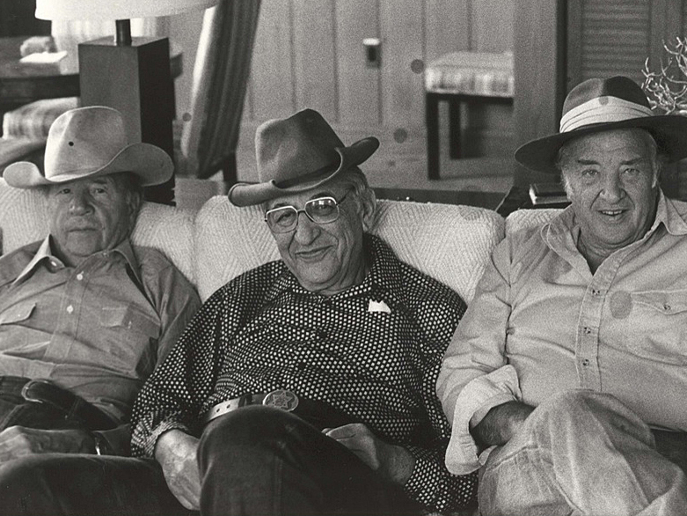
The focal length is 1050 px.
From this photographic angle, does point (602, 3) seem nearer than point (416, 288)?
No

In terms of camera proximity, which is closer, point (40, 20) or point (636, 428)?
point (636, 428)

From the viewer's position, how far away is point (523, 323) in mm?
2129

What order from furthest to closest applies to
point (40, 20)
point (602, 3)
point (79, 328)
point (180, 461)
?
point (40, 20) > point (602, 3) > point (79, 328) > point (180, 461)

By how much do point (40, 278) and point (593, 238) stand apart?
1.33 meters

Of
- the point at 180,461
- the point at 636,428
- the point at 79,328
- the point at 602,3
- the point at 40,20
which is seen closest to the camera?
the point at 636,428

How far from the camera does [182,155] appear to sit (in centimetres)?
401

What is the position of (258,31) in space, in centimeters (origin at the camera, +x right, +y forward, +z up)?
(-52, 634, 137)

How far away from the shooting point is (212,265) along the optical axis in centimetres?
250

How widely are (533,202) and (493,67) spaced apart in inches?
110

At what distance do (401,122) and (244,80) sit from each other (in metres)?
2.04

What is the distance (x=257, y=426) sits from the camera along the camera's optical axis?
5.70 feet

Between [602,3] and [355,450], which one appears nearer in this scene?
[355,450]

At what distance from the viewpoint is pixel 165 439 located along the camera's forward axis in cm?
212

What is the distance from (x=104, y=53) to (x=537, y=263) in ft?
4.89

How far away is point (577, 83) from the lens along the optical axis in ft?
11.8

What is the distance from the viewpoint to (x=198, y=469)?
6.13 ft

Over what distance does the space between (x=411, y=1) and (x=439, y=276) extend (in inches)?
156

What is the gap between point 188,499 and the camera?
202 centimetres

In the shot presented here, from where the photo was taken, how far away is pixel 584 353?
2.04 meters

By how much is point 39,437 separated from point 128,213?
2.18 ft

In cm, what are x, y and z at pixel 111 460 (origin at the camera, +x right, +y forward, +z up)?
(-45, 203, -39)

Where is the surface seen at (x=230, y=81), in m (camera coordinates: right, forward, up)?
(-0.45, 4.19, 0.71)
